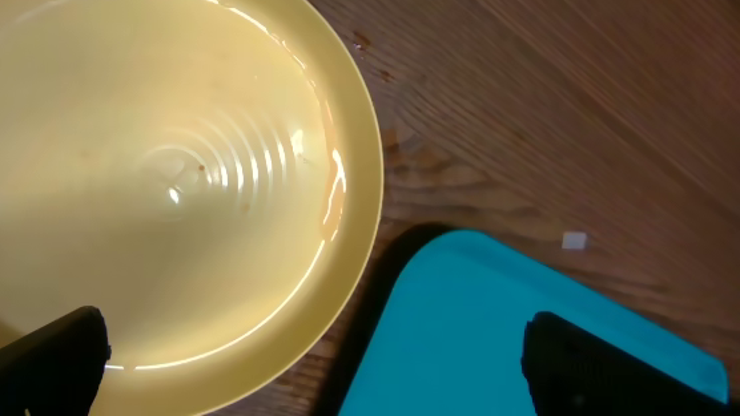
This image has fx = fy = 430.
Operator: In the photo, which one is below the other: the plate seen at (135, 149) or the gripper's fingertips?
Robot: The gripper's fingertips.
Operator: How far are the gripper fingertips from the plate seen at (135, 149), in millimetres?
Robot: Around 120 mm.
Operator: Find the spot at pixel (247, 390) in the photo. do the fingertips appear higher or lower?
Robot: Higher.
